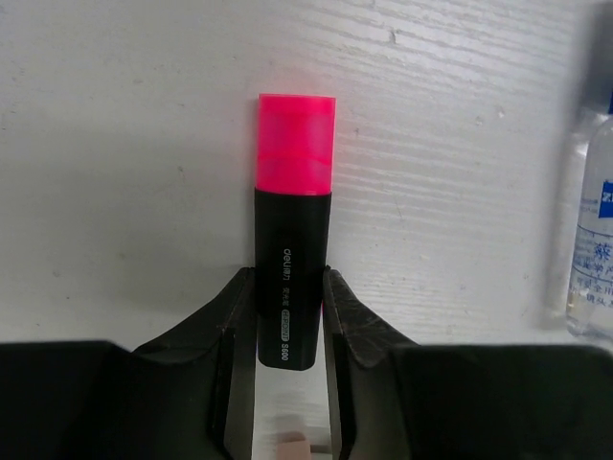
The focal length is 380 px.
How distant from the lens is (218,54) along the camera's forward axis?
0.418ft

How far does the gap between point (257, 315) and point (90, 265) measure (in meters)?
0.076

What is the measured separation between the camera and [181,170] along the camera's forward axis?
0.451 feet

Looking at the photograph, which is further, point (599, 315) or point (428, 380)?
point (599, 315)

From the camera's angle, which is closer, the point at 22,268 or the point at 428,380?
the point at 428,380

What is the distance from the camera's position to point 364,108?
13.7cm

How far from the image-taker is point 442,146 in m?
0.143

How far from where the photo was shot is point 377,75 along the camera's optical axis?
0.134 meters

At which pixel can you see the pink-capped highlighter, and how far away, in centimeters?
(292, 259), 13.5 centimeters

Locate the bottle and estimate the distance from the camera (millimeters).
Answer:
[594, 259], 142 millimeters

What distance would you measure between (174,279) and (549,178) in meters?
0.156

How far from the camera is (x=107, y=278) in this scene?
0.147 metres

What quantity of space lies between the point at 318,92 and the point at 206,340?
95 millimetres

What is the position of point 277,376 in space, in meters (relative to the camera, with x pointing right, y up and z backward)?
(-0.014, -0.063, -0.167)

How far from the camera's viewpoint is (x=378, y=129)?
139 mm

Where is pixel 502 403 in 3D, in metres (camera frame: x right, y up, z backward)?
(0.016, -0.014, -0.031)

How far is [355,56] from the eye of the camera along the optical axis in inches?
5.17

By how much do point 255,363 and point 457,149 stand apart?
10.7 centimetres
